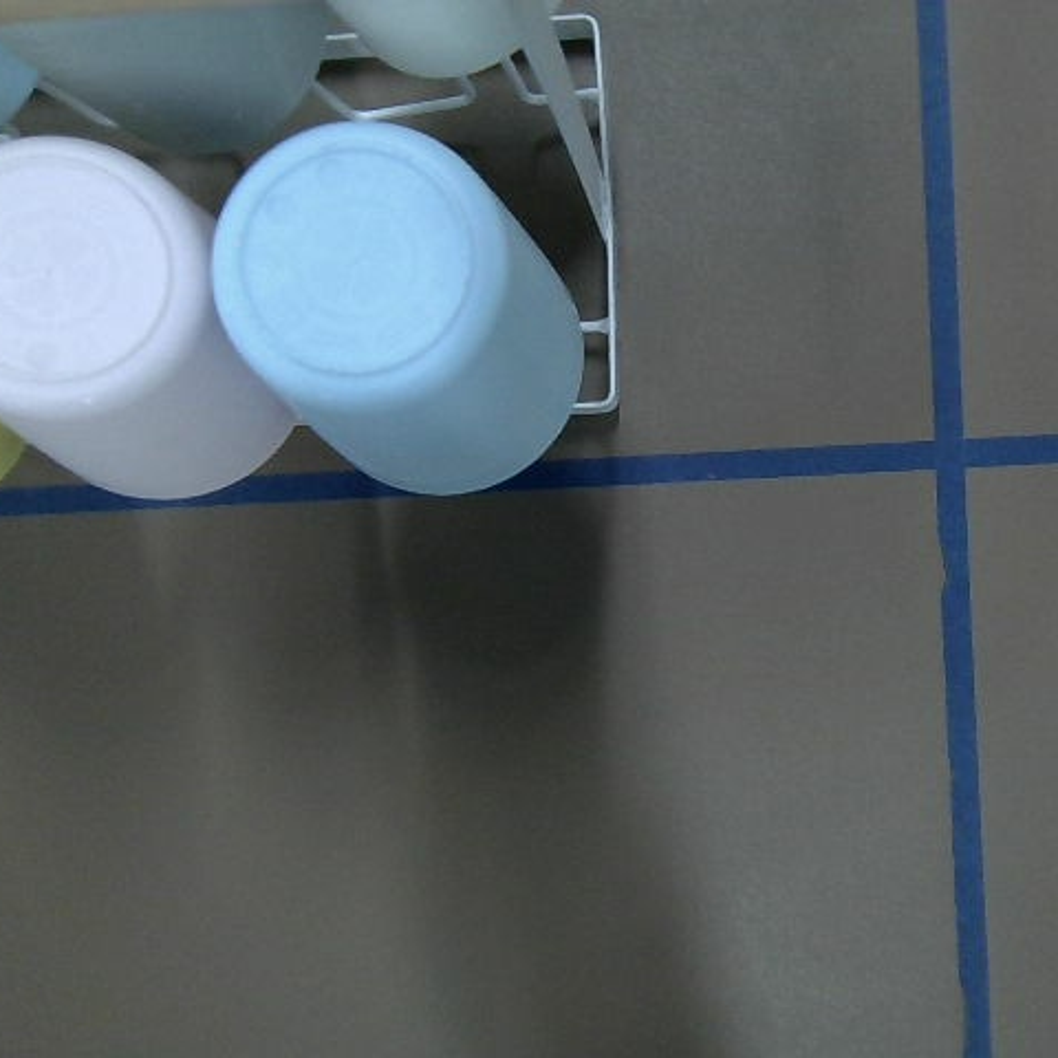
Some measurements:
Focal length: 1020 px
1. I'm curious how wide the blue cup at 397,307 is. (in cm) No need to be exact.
6 centimeters
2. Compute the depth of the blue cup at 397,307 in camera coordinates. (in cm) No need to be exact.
19 centimeters
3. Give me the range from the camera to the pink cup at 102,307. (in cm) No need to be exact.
20 centimeters
